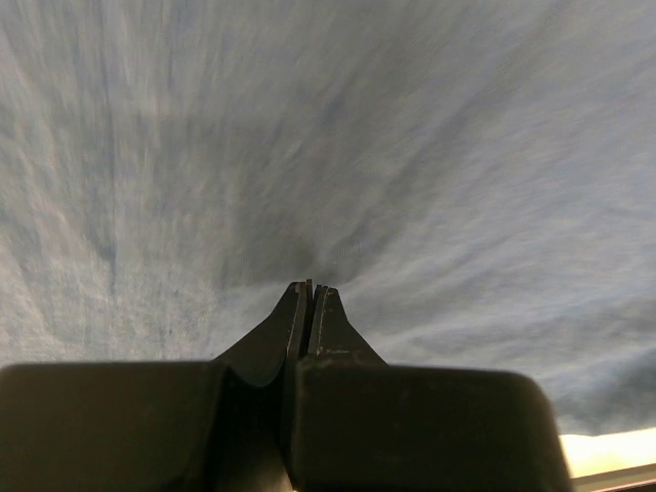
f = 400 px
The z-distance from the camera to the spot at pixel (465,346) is 0.21 m.
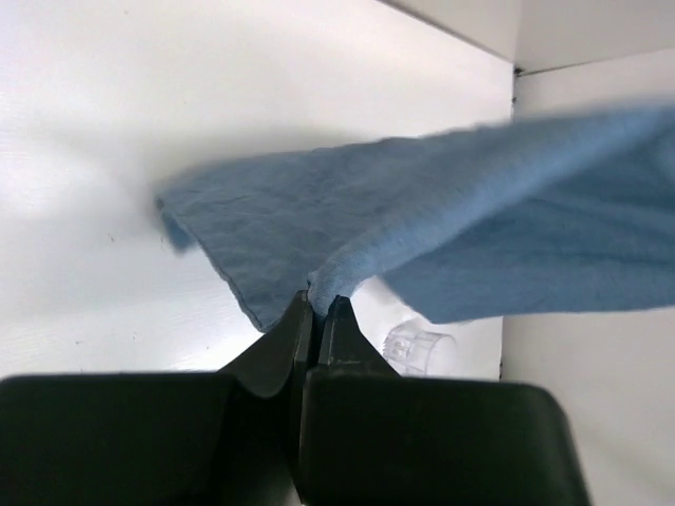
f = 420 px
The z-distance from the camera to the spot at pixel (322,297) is 0.13 m.
